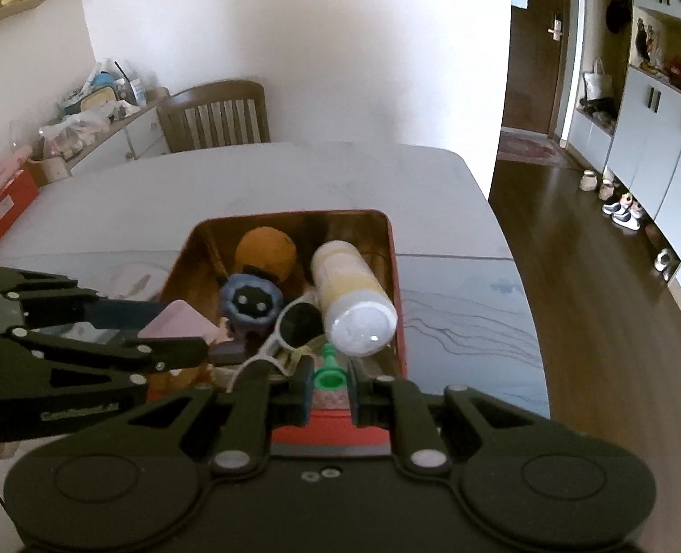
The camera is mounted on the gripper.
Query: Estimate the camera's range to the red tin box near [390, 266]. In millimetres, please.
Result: Maybe 249 millimeters.
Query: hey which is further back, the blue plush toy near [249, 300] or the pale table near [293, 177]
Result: The more distant is the pale table.
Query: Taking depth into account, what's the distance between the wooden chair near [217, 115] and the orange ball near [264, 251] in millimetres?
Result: Estimated: 1089 millimeters.
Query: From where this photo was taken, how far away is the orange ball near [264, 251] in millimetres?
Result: I'd estimate 273 millimeters.
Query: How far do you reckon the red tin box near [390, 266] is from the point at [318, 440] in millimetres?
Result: My estimate is 136 millimeters.
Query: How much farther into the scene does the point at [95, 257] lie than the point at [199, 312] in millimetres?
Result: Around 93 millimeters deeper.
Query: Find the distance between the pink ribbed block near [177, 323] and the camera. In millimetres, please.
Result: About 192 millimeters.
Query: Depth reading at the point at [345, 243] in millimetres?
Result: Roughly 275 millimeters from the viewpoint.
